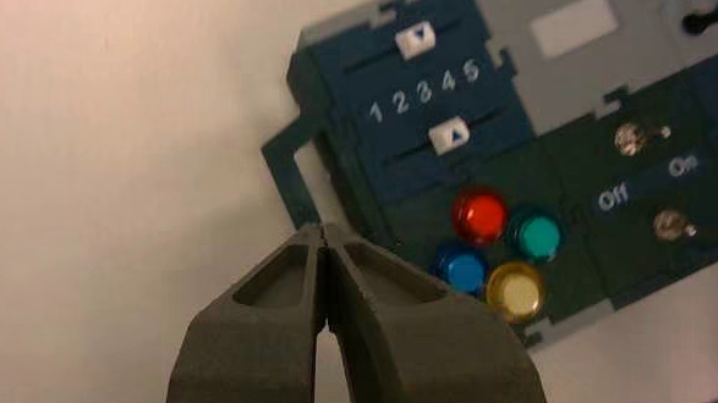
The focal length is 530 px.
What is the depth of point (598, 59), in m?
0.305
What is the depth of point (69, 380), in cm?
36.5
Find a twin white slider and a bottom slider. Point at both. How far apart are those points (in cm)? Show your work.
Twin white slider: pixel (415, 38), depth ≈ 28.4 cm
Bottom slider: pixel (448, 133), depth ≈ 28.2 cm
Gap across the image ≈ 5.4 cm
Depth gap = 28.4 − 28.2 = 0.2 cm
Total distance = √(gap across the image² + depth gap²) = √(5.4² + 0.2²) = 5.4 cm
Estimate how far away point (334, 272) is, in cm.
11.8
